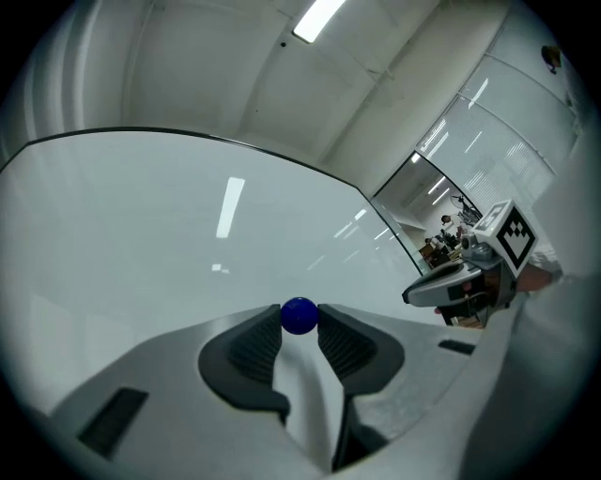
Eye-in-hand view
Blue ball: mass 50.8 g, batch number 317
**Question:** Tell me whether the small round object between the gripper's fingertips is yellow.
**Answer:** No, it's blue

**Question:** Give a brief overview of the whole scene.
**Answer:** A gripper with black ribbed fingers holds a small blue ball in front of a large, glossy white board. Another gripper-like device carrying a patterned cube is at the right, with a hand next to it. Bright strip lights reflect off the shiny surfaces, and a cluttered area is visible in the background.

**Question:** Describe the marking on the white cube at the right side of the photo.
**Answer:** A black-and-white square fiducial pattern

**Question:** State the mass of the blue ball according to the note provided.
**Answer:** The blue ball has a mass of 50.8 g.

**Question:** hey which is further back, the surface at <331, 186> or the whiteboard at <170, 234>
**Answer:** the surface at <331, 186>

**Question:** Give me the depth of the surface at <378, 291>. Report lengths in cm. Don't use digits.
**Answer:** twenty-two centimetres

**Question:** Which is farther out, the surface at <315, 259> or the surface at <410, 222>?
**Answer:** the surface at <410, 222>

